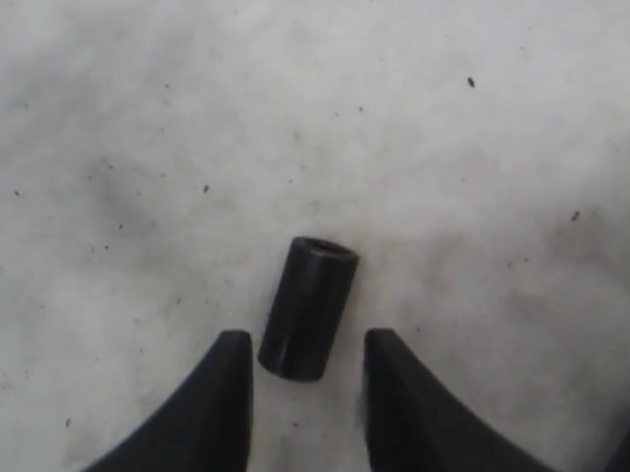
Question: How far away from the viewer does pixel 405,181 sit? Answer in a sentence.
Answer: The distance from the camera to pixel 405,181 comes out to 5.9 inches.

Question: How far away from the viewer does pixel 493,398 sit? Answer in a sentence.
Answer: The distance from the camera to pixel 493,398 comes out to 6.0 inches.

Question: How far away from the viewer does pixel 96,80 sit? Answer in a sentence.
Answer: The distance from the camera to pixel 96,80 comes out to 6.0 inches.

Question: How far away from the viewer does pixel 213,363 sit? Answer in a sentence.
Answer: The distance from the camera to pixel 213,363 comes out to 3.9 inches.

